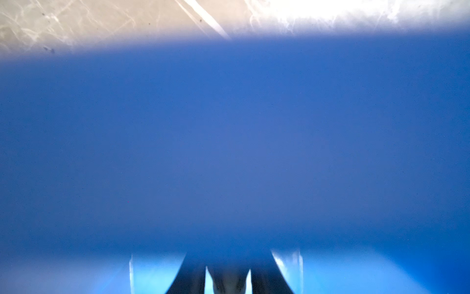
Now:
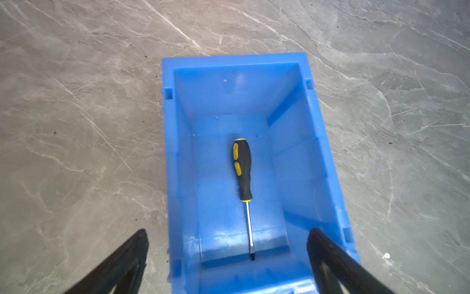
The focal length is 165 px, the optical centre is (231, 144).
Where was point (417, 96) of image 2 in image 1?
out of view
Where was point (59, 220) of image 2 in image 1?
out of view
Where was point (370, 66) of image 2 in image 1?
out of view
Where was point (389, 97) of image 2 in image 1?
out of view
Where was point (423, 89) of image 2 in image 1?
out of view
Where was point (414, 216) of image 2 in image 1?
out of view
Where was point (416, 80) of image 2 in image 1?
out of view
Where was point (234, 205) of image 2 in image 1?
out of view
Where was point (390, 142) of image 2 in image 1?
out of view
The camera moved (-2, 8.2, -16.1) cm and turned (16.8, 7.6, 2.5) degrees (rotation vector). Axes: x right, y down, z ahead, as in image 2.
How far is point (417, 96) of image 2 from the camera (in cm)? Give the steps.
In image 1: out of view, so can't triangulate
Depth ≈ 32.5 cm
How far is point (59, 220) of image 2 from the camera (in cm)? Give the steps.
In image 1: out of view, so can't triangulate
Depth ≈ 21.7 cm
